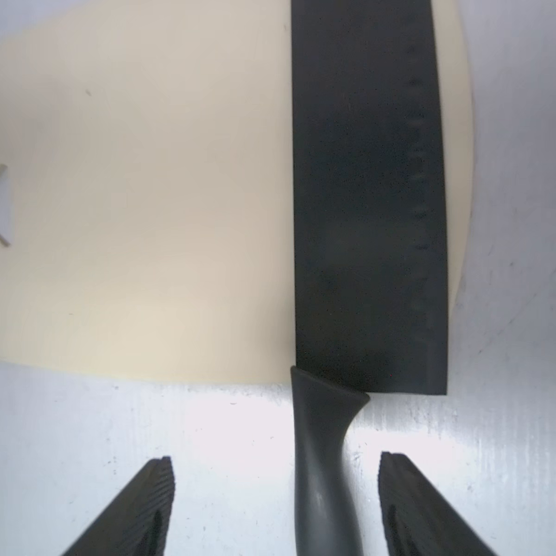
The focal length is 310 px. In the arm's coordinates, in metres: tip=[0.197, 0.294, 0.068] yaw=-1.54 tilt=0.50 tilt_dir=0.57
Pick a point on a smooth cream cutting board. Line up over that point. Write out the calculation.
Smooth cream cutting board: pixel (129, 107)
Spot straight below the gripper: (278, 390)
Offset right in the image ~ -0.080 m
Offset up in the image ~ 0.135 m
Image right, in the arm's axes = (cos(yaw), sin(yaw)) = (cos(-1.54), sin(-1.54)) = (0.031, -1.000)
Image up, in the arm's axes = (-sin(yaw), cos(yaw)) = (1.000, 0.031)
Move = offset right * image right + offset up * image up = -0.080 * (0.031, -1.000) + 0.135 * (1.000, 0.031) = (0.133, 0.084) m
New position = tip + move = (0.197, 0.294) + (0.133, 0.084) = (0.330, 0.378) m
Distance to move = sqrt(0.133**2 + 0.084**2) = 0.157 m
Lined up before the move (within 0.02 m)? 0.157 >= 0.02, so no
